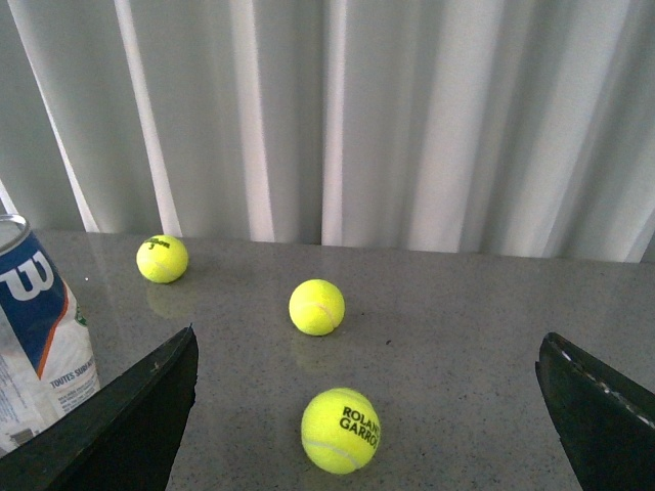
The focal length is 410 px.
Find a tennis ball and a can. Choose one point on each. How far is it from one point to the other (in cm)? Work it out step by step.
Tennis ball: pixel (340, 427), depth ≈ 33.0 cm
Can: pixel (48, 375), depth ≈ 26.0 cm
Offset across the image ≈ 20.0 cm
Depth offset = 33.0 − 26.0 = 7.0 cm
Total distance = √(offset across the image² + depth offset²) = √(20.0² + 7.0²) = 21.2 cm
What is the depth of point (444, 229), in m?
0.684
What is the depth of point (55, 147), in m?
0.656
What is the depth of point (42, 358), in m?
0.253
